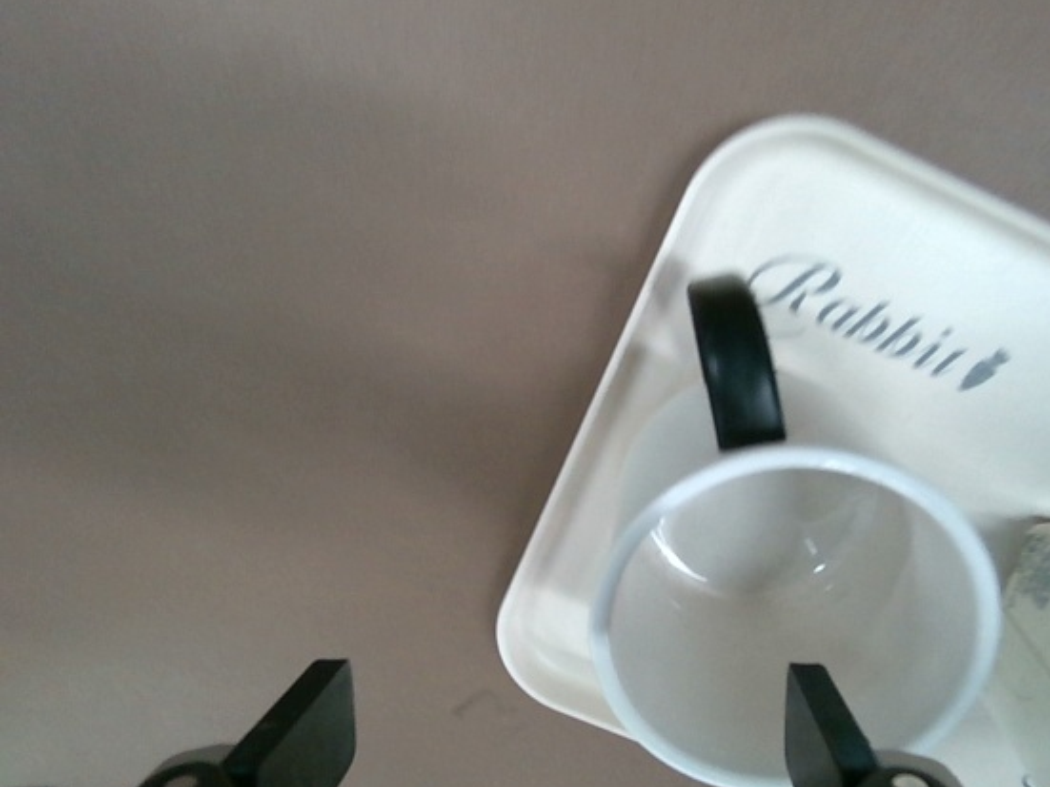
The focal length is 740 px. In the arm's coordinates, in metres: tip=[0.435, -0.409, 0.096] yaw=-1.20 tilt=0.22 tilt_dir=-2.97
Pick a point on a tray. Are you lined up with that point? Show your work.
Tray: at (972, 347)
Going straight down, the gripper lands at: (598, 520)
Error right in the picture ~ 0.120 m
Error up in the picture ~ 0.060 m
Picture right, in the arm's axes = (cos(yaw), sin(yaw)) = (cos(-1.20), sin(-1.20)) = (0.362, -0.932)
Picture up, in the arm's axes = (-sin(yaw), cos(yaw)) = (0.932, 0.362)
Move = error right * picture right + error up * picture up = 0.120 * (0.362, -0.932) + 0.060 * (0.932, 0.362) = (0.099, -0.090) m
Target = tip + move = (0.435, -0.409) + (0.099, -0.090) = (0.534, -0.499) m
Length of the move = sqrt(0.099**2 + (-0.090)**2) = 0.134 m
Lined up (within 0.02 m)? 0.134 >= 0.02, so no
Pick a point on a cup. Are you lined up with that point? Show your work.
Cup: at (768, 553)
Going straight down, the gripper lands at: (598, 520)
Error right in the picture ~ 0.060 m
Error up in the picture ~ -0.012 m
Picture right, in the arm's axes = (cos(yaw), sin(yaw)) = (cos(-1.20), sin(-1.20)) = (0.362, -0.932)
Picture up, in the arm's axes = (-sin(yaw), cos(yaw)) = (0.932, 0.362)
Move = error right * picture right + error up * picture up = 0.060 * (0.362, -0.932) + (-0.012) * (0.932, 0.362) = (0.011, -0.060) m
Target = tip + move = (0.435, -0.409) + (0.011, -0.060) = (0.446, -0.469) m
Length of the move = sqrt(0.011**2 + (-0.060)**2) = 0.061 m
Lined up (within 0.02 m)? 0.061 >= 0.02, so no
